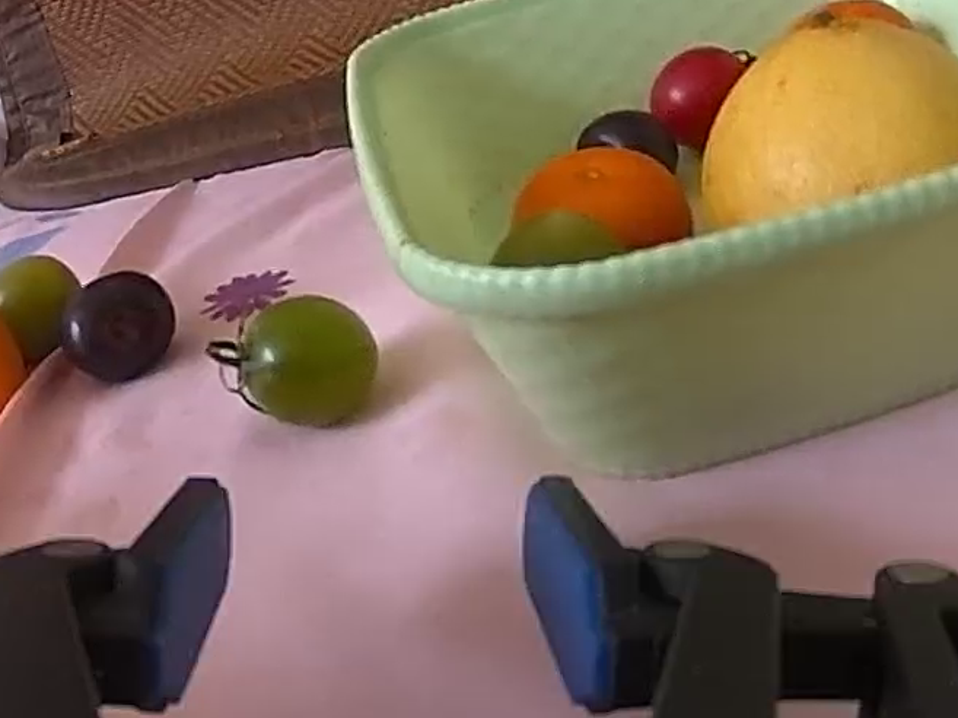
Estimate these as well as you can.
(1) If a detector's box slid from the yellow fruit at 849,118 onto the green tomato at 309,359 by mistake, did it slide left or right?
Solution: left
(2) Which should a helper touch first if told to work through the objects from left to right in this photo, the green tomato at 309,359 or the yellow fruit at 849,118?
Solution: the green tomato
(3) Would it be wrong to say the part of the basin at 834,315 is in the right half of the picture?
Solution: no
